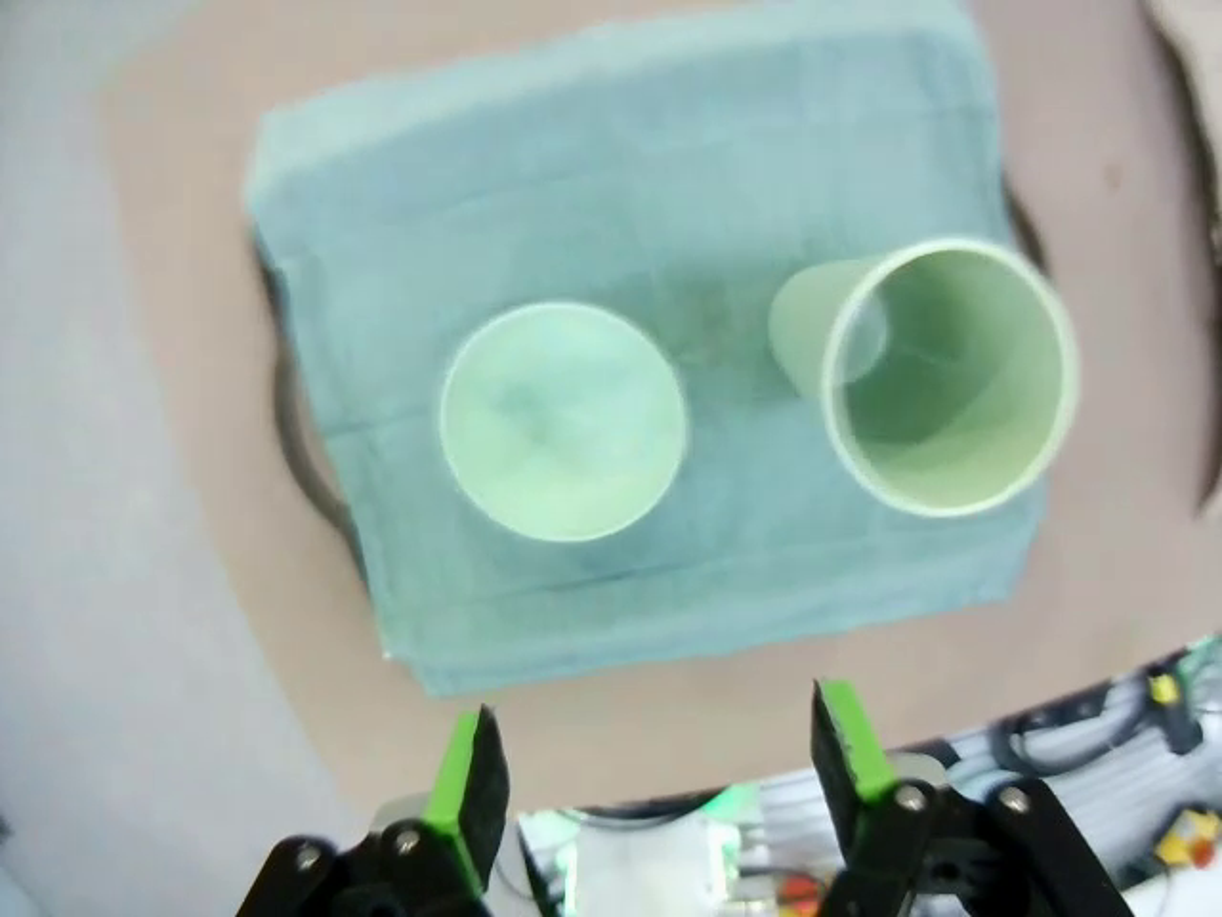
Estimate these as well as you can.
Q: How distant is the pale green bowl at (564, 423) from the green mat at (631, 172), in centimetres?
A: ~13.0 cm
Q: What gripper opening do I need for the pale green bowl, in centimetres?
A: ~11.5 cm
